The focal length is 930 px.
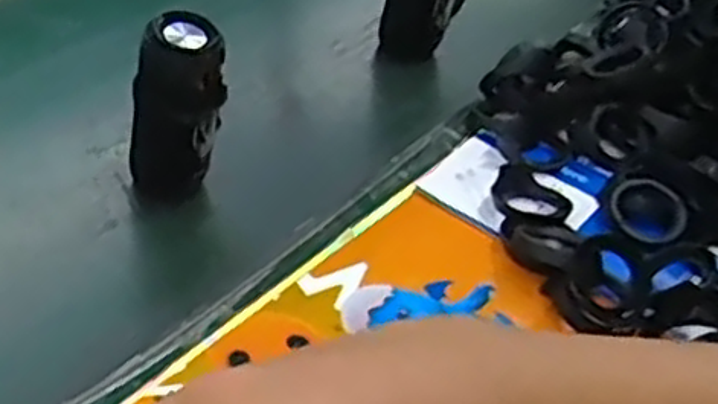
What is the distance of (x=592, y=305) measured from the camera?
69.5 cm

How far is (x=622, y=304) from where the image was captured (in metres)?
0.720

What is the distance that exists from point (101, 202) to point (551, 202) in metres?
0.363

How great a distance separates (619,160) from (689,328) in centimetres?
18.3

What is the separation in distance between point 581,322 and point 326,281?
0.176m

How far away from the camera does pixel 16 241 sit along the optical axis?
70.0 centimetres

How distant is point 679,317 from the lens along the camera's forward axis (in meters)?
0.718

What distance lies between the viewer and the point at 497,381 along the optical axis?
0.346 m

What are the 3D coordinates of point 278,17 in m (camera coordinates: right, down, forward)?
(-0.124, -0.282, 1.409)

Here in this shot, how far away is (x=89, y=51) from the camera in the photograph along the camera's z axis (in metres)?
0.867

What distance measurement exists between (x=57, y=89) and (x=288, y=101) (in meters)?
0.683

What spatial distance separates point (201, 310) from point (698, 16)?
54.6 centimetres

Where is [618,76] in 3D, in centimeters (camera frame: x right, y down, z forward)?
(22.4, -11.4, 88.2)

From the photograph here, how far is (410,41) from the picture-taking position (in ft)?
3.236

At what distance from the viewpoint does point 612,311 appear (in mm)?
711

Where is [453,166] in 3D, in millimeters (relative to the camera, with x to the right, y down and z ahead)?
(78, -32, 841)

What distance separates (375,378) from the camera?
335 millimetres
